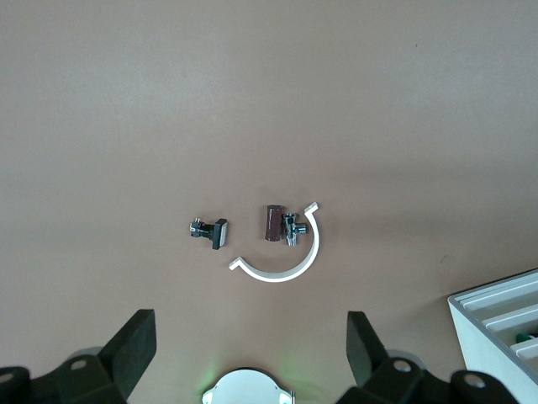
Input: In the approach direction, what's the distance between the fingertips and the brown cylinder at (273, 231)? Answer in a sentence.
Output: The forward distance from the fingertips along the approach axis to the brown cylinder at (273, 231) is 41 centimetres.
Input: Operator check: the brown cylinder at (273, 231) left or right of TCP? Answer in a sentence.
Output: The side of the gripper that the brown cylinder at (273, 231) is on is the right.
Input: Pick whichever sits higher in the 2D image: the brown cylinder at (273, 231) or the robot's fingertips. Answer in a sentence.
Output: In the 2D image, the brown cylinder at (273, 231) appears higher than the robot's fingertips.
